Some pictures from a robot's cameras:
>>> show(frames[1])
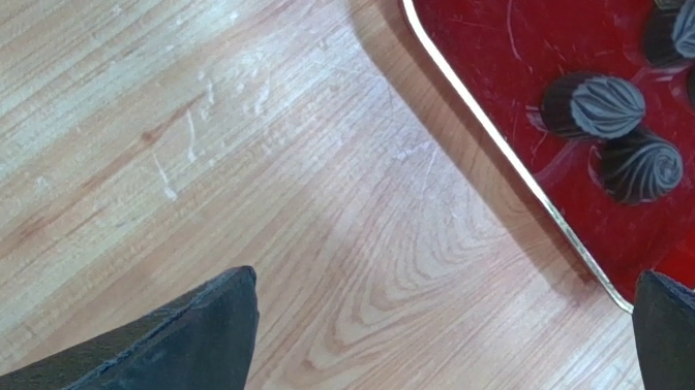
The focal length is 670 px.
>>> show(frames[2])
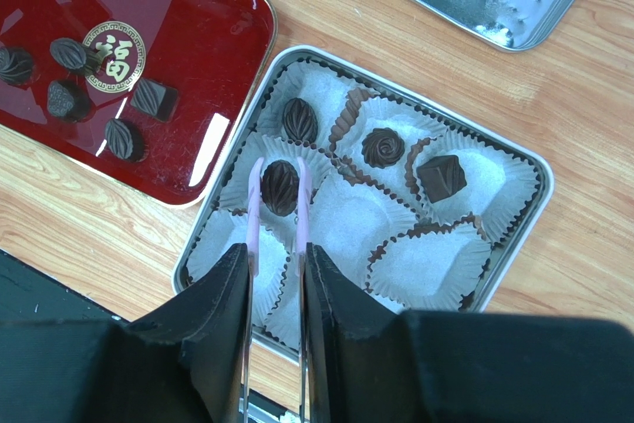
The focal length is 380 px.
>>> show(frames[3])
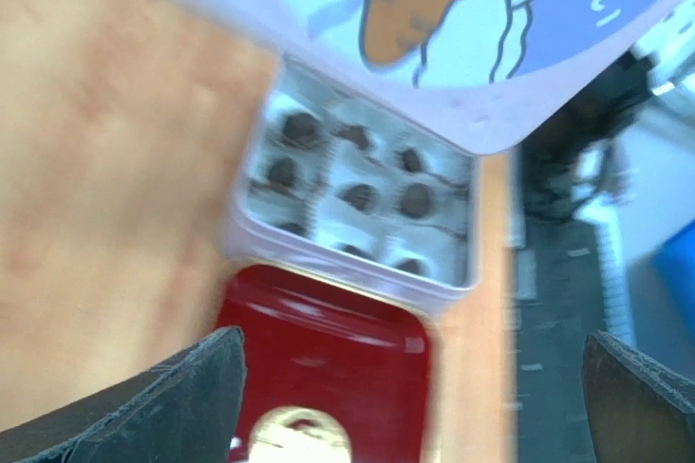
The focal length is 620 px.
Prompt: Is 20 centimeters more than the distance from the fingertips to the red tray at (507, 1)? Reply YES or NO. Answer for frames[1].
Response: YES

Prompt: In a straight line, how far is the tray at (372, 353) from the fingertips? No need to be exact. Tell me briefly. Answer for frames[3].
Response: The distance separating the tray at (372, 353) from the fingertips is 31 centimeters.

